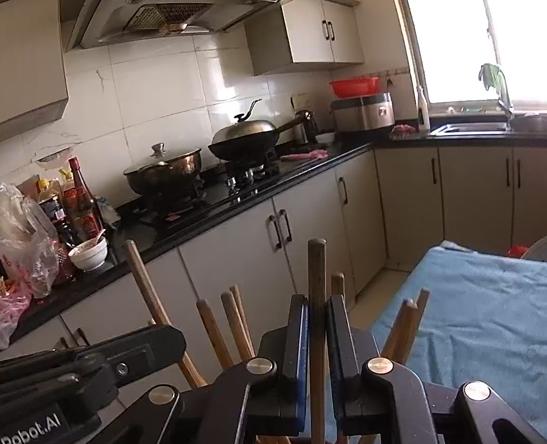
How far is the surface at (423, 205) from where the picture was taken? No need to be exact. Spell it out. One hundred forty-nine centimetres
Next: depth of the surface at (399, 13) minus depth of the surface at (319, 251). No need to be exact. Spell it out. One hundred forty-seven centimetres
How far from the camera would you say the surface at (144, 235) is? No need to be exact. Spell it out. Ninety-two centimetres
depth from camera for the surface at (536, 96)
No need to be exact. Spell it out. One hundred twenty-six centimetres
